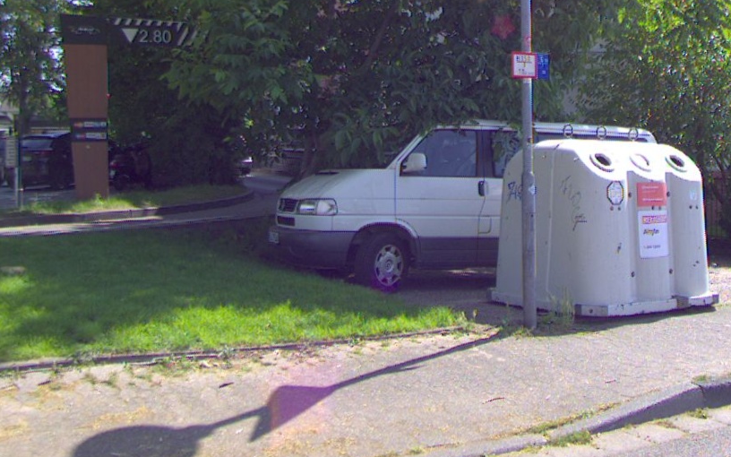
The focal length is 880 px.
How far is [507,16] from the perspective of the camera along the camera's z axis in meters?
11.5

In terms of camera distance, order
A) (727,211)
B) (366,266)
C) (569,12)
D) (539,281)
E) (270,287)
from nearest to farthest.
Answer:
(270,287) < (539,281) < (366,266) < (569,12) < (727,211)

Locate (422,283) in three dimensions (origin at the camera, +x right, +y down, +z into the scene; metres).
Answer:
(0.61, 0.54, 9.25)

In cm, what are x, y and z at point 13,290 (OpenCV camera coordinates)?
(-257, 42, 681)

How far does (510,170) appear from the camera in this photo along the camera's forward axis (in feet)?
27.4

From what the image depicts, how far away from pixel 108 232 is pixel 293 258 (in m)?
2.07

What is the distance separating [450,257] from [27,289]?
4459mm

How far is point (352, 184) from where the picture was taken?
30.1 feet

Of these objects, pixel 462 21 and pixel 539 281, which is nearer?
pixel 539 281

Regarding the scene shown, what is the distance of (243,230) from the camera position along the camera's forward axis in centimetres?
1179

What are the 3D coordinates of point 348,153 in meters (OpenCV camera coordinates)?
(-0.18, -0.78, 9.55)

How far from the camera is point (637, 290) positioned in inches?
305

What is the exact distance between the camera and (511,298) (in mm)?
8269

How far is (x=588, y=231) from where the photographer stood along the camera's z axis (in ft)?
24.6

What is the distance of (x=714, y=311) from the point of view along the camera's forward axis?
24.8ft

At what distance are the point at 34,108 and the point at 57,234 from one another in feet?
192

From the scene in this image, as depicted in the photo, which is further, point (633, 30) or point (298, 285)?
point (633, 30)

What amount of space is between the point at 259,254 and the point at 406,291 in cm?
239

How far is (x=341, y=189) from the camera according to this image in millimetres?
9088

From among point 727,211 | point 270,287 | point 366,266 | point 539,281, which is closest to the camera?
point 270,287

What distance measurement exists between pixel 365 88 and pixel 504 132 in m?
2.64

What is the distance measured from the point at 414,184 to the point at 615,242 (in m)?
2.47

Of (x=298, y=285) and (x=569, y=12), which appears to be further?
(x=569, y=12)
